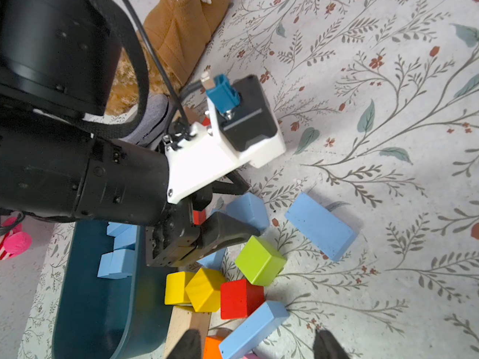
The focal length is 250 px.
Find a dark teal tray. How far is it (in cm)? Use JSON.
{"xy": [112, 322], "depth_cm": 34.9}
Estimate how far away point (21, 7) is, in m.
0.112
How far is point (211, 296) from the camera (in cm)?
24.1
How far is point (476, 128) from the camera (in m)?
0.183
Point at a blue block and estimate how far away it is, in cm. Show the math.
Position in the image: (312, 219)
Edge pixels: (291, 205), (347, 248)
Span in pixels = sqrt((347 - 291)^2 + (248 - 205)^2) = 71 px
Actual span: about 6.1 cm
Depth = focal length * actual span / span in pixels = 250 * 6.1 / 71 = 21.5 cm
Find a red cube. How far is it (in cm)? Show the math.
Position in the image: (242, 296)
Edge pixels: (221, 300), (263, 296)
Span in pixels = sqrt((263 - 221)^2 + (300 - 296)^2) = 42 px
Actual span: about 4.0 cm
Depth = focal length * actual span / span in pixels = 250 * 4.0 / 42 = 23.8 cm
